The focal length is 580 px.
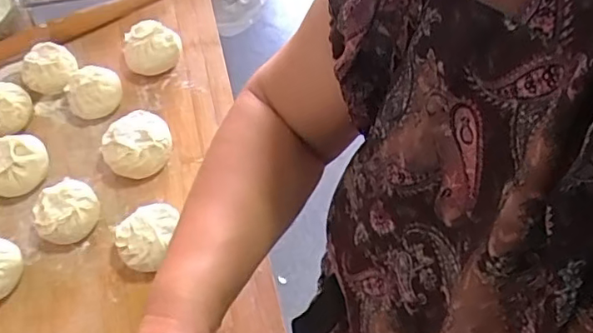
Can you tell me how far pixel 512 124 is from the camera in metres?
0.223

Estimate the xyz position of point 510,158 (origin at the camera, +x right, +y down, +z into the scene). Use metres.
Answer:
(0.084, -0.003, 0.226)

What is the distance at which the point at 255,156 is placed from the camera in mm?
363

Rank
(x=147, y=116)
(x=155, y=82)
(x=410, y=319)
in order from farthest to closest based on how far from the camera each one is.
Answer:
(x=155, y=82)
(x=147, y=116)
(x=410, y=319)

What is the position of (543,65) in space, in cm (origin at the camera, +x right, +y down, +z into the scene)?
(9.1, -3.7, 21.1)

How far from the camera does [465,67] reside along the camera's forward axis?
9.24 inches

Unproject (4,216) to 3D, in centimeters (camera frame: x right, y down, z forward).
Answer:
(-30.1, 5.1, 59.3)

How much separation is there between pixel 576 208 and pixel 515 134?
0.042 m

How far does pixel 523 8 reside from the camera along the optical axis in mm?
173

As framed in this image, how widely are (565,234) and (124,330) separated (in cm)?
44.8

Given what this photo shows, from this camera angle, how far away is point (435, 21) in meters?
0.248

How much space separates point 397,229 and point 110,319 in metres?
0.362

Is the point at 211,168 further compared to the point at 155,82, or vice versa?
the point at 155,82

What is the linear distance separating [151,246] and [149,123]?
13.7cm

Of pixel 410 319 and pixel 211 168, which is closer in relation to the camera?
pixel 410 319

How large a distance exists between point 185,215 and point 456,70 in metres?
0.191

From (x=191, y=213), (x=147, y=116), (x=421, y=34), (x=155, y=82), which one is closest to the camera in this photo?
(x=421, y=34)

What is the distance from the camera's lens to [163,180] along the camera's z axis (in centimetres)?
60.7

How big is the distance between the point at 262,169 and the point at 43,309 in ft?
1.038

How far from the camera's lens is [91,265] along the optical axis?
568 mm

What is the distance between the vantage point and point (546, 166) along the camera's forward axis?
0.657ft

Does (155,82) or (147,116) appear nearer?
(147,116)

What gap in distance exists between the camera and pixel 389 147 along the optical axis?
0.282m
